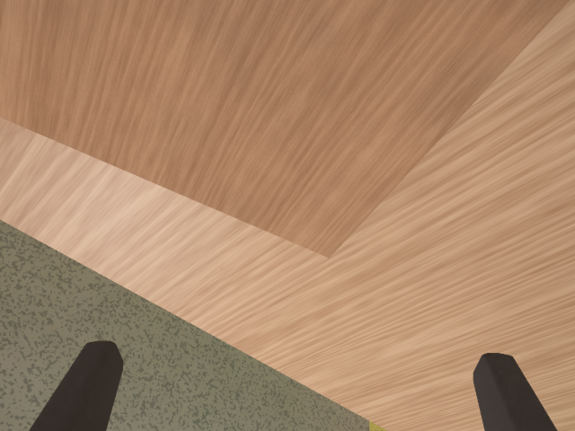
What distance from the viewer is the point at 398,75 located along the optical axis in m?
0.161

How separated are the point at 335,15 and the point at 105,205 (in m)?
0.138

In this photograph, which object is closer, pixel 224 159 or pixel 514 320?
pixel 224 159

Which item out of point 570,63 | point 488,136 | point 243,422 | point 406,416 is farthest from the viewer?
point 243,422

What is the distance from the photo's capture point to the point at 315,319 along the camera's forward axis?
269mm

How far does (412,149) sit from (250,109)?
6.5 cm

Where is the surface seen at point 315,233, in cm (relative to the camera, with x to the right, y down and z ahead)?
(1.3, 0.9, 21.8)

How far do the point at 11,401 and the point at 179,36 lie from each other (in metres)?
0.422

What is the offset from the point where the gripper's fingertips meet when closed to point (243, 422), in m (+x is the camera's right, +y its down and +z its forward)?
(-0.060, 0.233, 0.485)

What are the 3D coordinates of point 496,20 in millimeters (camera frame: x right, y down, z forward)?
(66, -62, 146)

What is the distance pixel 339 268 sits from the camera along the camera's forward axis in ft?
0.775

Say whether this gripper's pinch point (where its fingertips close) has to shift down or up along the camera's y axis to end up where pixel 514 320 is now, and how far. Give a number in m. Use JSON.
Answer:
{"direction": "down", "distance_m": 0.023}

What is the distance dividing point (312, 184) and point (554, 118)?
0.310 feet

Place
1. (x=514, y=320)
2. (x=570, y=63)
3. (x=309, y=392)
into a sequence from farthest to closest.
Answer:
(x=309, y=392), (x=514, y=320), (x=570, y=63)

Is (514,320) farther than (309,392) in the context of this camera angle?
No

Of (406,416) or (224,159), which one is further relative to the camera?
(406,416)

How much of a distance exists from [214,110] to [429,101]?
8.0 cm

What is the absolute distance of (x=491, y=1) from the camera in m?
0.142

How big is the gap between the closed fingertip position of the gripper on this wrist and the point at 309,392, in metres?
0.643

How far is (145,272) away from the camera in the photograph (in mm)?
253

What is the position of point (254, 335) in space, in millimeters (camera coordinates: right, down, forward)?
(-20, 74, 286)

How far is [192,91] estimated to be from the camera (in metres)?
0.172

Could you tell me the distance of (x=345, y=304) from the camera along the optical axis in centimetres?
25.7

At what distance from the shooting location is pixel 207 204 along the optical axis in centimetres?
21.1

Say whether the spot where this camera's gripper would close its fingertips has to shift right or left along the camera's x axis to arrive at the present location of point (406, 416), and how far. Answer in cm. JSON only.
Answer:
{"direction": "right", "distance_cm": 8.7}

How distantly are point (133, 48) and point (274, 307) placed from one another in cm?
15.8

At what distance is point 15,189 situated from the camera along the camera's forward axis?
8.58 inches
